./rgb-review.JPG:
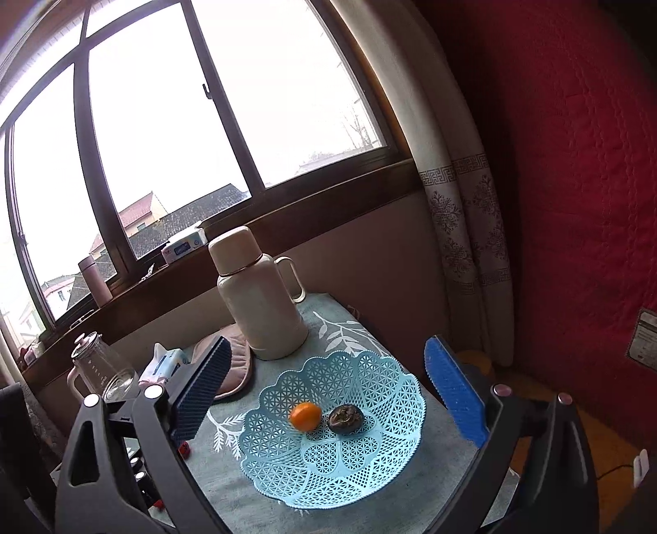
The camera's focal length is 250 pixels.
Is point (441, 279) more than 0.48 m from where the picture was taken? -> yes
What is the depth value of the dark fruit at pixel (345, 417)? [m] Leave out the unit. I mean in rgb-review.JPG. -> 0.257
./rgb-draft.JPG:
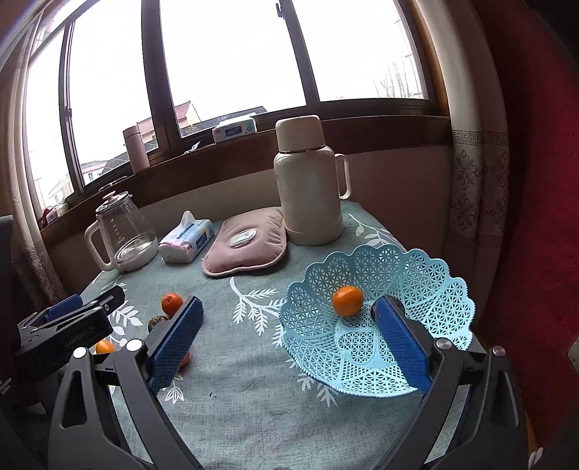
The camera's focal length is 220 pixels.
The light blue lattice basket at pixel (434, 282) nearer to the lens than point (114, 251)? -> yes
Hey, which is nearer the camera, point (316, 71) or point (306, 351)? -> point (306, 351)
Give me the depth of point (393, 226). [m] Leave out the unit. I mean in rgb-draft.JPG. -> 0.761
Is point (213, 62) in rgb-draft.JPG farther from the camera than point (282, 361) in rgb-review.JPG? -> yes
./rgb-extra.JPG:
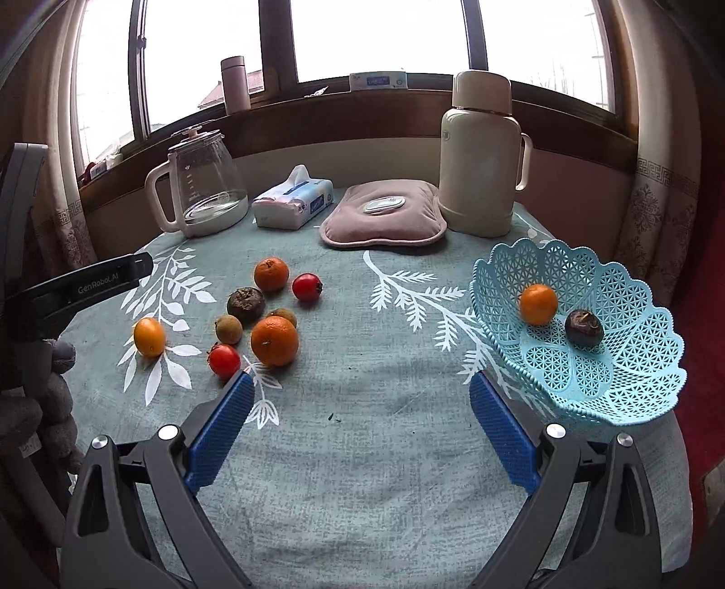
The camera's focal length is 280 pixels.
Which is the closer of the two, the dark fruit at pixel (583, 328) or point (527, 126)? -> dark fruit at pixel (583, 328)
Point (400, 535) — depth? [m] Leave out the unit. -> 0.108
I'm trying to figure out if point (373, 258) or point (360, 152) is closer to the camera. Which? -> point (373, 258)
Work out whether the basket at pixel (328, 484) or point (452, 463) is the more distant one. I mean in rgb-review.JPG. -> basket at pixel (328, 484)
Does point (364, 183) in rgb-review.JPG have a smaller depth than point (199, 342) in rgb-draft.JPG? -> no
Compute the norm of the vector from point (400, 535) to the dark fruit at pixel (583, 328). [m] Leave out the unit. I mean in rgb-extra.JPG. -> 0.213
